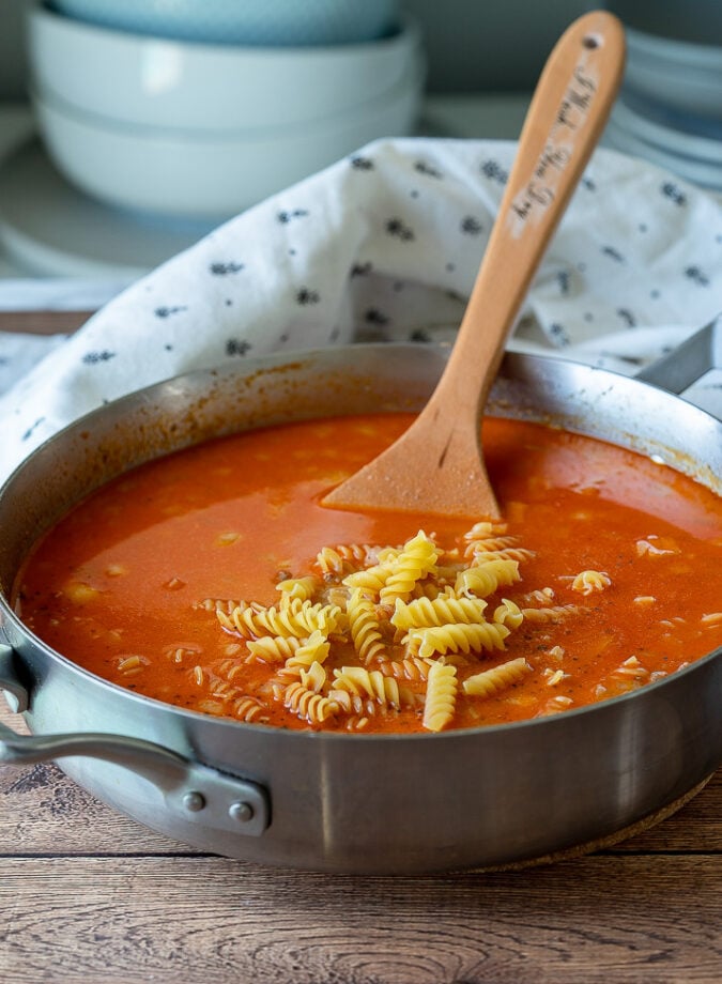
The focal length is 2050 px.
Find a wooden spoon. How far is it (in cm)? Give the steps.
Location: (498, 285)
Opposite edges: (409, 511), (610, 15)
Size in the image = sqrt((610 - 409)**2 + (511 - 15)**2) = 535 px
Real size ~ 20.9 cm
Distance from the camera = focal length * real size / size in the image = 2050 * 20.9 / 535 = 80.1 cm
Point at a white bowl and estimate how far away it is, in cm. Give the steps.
Location: (210, 156)
Opposite edges: (59, 169), (412, 127)
Size in the image = sqrt((412 - 59)**2 + (169 - 127)**2) = 355 px
Real size ~ 17.9 cm
Distance from the camera = focal length * real size / size in the image = 2050 * 17.9 / 355 = 103.4 cm
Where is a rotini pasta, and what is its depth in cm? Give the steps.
Location: (456, 639)
Opposite edges: (406, 642), (508, 633)
Size in the image = sqrt((508 - 406)**2 + (642 - 633)**2) = 102 px
Real size ~ 3.3 cm
Distance from the camera = focal length * real size / size in the image = 2050 * 3.3 / 102 = 66.3 cm
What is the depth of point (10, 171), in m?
1.203
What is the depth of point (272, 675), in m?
0.675
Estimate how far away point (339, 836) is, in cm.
61.1
